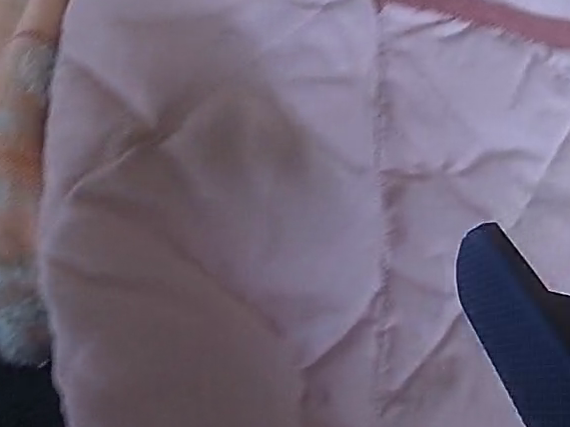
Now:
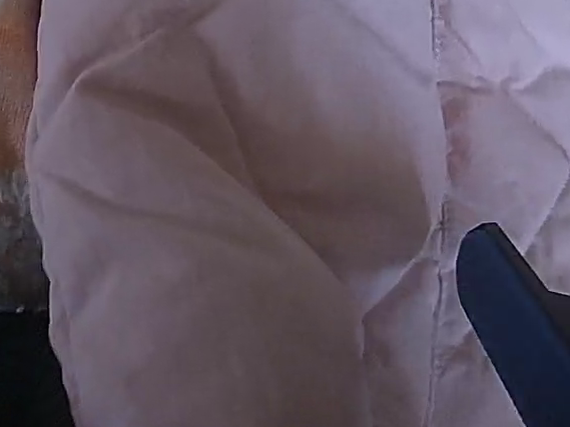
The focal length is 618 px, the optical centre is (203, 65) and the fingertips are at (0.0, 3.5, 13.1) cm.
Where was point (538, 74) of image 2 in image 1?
[473, 158]
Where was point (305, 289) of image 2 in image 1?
[251, 347]
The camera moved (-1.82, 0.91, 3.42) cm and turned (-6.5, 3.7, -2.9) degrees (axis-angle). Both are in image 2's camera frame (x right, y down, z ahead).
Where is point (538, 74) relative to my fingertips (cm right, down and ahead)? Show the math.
In image 1: (473, 158)
Lens distortion: too large to triangulate
Estimated depth ≈ 14.3 cm
Right of the camera ≈ 8.7 cm
Down from the camera ≈ 0.2 cm
Offset = (right, down, depth) - fingertips = (8.7, 0.2, 14.3) - (0.0, 3.5, 13.1) = (8.7, -3.3, 1.2) cm
Would the fingertips close on that exact spot? no
